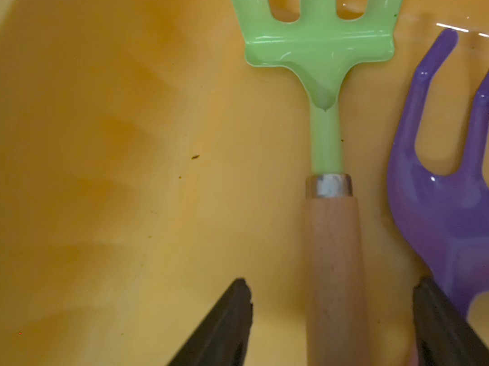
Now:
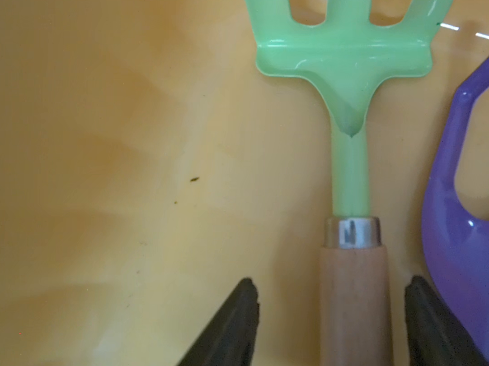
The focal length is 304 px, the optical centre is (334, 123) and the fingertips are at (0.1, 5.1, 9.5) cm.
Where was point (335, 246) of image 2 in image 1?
[313, 197]
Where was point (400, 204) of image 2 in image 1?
[373, 171]
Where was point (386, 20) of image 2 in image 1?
[352, 15]
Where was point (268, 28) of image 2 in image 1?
[254, 27]
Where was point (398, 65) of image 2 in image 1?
[366, 52]
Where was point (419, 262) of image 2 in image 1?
[388, 215]
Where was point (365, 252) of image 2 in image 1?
[337, 201]
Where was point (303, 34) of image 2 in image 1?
[283, 30]
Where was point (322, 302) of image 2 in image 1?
[304, 241]
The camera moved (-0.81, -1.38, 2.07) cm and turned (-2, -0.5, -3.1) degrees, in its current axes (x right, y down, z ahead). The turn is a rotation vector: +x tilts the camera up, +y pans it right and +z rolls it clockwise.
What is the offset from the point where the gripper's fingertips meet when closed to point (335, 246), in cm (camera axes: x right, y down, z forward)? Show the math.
Same point in image 1: (313, 197)
Lens distortion: small
Without the rotation = (313, 197) rotated by (2, 0.5, 3.1) degrees = (312, 185)
Disparity in y = 185 - 246 = -61 px
Pixels from centre = 185 - 123 = 62 px
Depth = (focal length * move down - pixels from centre * move ahead) / disparity = (304 * (-1.38) - 62 * 2.07) / (-61) = (-419.52 - 128.34) / (-61) = -547.86 / (-61) = 9.0 cm
Right of the camera: about 0.0 cm
Down from the camera: about 3.4 cm
Offset = (right, down, depth) - fingertips = (0.0, 3.4, 9.0) - (0.1, 5.1, 9.5) = (-0.1, -1.7, -0.5) cm
Is that point where the fingertips would close? maybe
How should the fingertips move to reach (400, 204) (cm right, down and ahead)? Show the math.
Same point in image 1: (373, 171)
Lens distortion: small
Without the rotation = (373, 171) rotated by (2, 0.5, 3.1) degrees = (373, 162)
Disparity in y = 162 - 204 = -42 px
Pixels from centre = 162 - 123 = 39 px
Depth = (focal length * move down - pixels from centre * move ahead) / disparity = (304 * (-1.38) - 39 * 2.07) / (-42) = (-419.52 - 80.73) / (-42) = -500.25 / (-42) = 11.9 cm
Right of the camera: about 2.6 cm
Down from the camera: about 3.0 cm
Offset = (right, down, depth) - fingertips = (2.6, 3.0, 11.9) - (0.1, 5.1, 9.5) = (2.5, -2.1, 2.4) cm
Is that point where the fingertips would close? no
